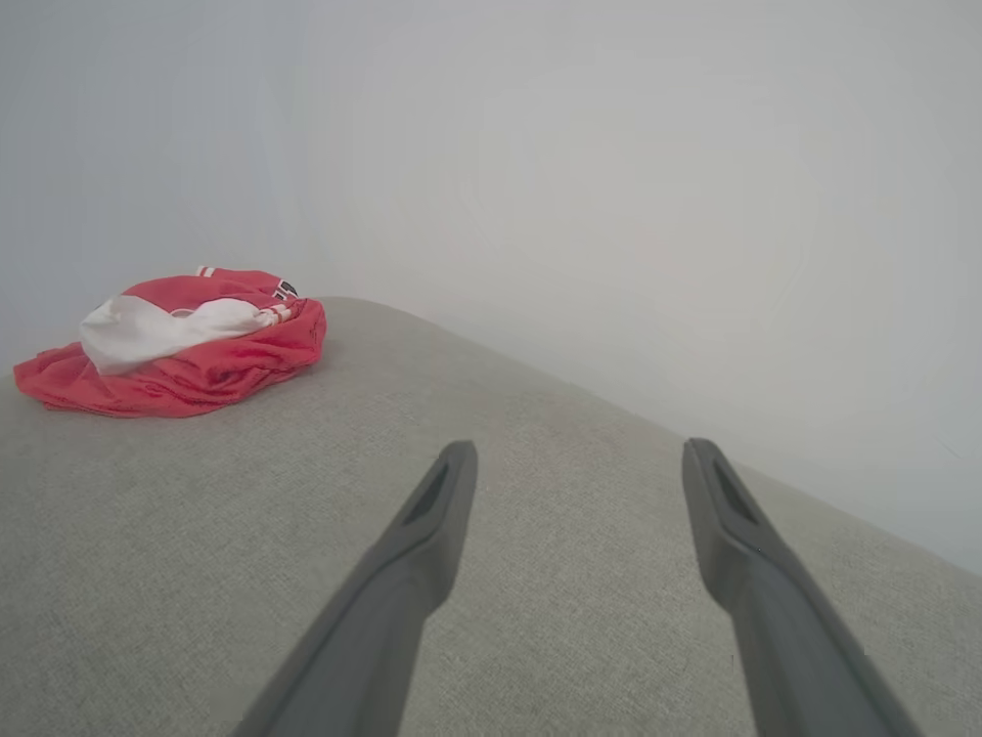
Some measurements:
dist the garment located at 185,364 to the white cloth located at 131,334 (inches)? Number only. 1.8
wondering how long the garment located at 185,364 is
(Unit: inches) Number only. 9.5
